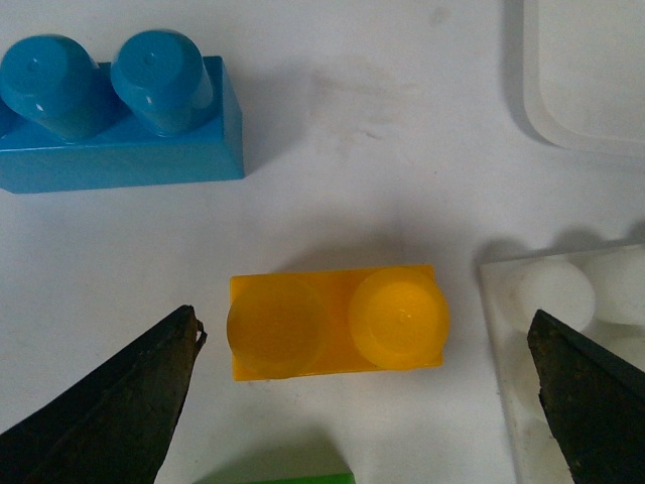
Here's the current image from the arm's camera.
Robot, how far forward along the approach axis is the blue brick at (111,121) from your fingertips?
About 5.0 cm
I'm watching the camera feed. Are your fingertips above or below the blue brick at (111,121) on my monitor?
Below
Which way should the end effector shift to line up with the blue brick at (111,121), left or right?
Left
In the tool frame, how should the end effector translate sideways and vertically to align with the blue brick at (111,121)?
Left: 7.6 cm, up: 3.8 cm
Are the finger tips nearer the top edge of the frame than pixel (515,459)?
Yes
